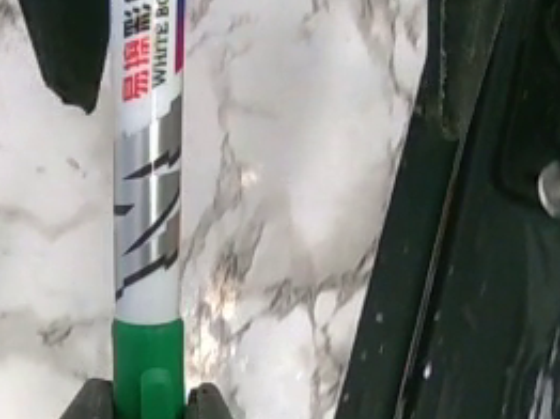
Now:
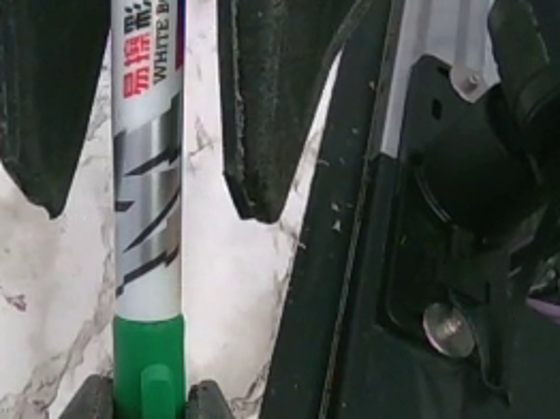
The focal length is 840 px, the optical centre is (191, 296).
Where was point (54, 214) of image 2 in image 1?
moved
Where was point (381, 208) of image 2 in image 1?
[504, 58]
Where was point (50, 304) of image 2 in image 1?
hidden
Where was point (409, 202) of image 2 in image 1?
[535, 50]
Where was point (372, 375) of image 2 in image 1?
[481, 240]
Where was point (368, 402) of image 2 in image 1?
[475, 268]
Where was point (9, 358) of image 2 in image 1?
hidden
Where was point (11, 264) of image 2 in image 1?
hidden
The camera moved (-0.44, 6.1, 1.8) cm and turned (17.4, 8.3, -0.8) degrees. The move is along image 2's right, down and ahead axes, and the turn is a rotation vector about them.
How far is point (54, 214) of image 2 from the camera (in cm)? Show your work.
Same point in image 1: it moved, so can't triangulate
Estimated depth ≈ 12.9 cm
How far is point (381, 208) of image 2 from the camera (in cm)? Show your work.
Same point in image 1: (504, 58)
Lens distortion: small
With the camera's turn undone = (504, 58) rotated by (-17.4, -8.3, 0.8) degrees = (364, 327)
Disparity in y = 327 − 208 = 119 px
Pixels from centre = 327 − 296 = 31 px
Depth = (focal length × move down − pixels from centre × move ahead) ÷ disparity = (840 × 6.1 − 31 × 1.8) ÷ 119 = (5124 − 55.8) ÷ 119 = 5068.2 ÷ 119 = 42.6 cm
